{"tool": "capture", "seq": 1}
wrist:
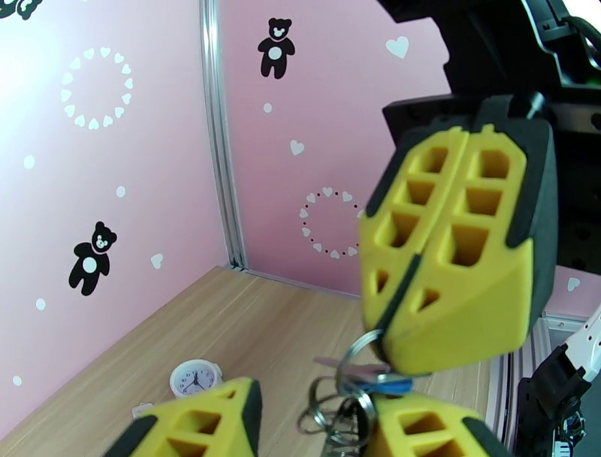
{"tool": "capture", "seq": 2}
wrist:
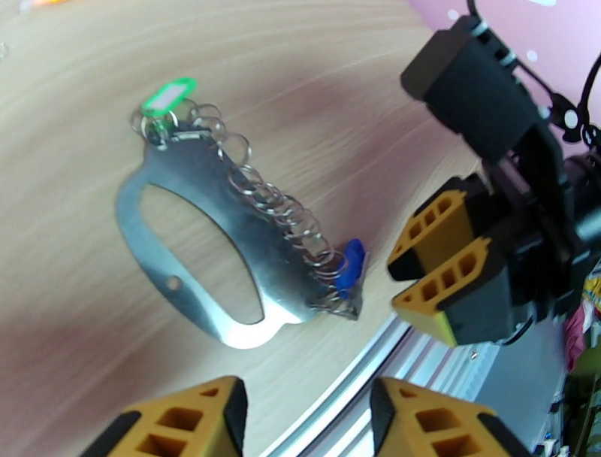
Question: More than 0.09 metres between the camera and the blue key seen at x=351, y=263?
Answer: Yep

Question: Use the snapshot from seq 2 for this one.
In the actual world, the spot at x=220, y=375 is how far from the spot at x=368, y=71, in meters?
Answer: Roughly 0.300 metres in a straight line.

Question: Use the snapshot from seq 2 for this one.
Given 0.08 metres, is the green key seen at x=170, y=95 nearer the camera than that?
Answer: Nope

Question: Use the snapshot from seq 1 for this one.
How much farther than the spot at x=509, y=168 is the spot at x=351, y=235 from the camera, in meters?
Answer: Just about 0.647 metres.

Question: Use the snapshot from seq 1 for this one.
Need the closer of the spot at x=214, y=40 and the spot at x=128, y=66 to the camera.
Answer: Going with the spot at x=128, y=66.

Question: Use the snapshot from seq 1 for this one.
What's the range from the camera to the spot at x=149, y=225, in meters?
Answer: Depth: 0.632 metres.

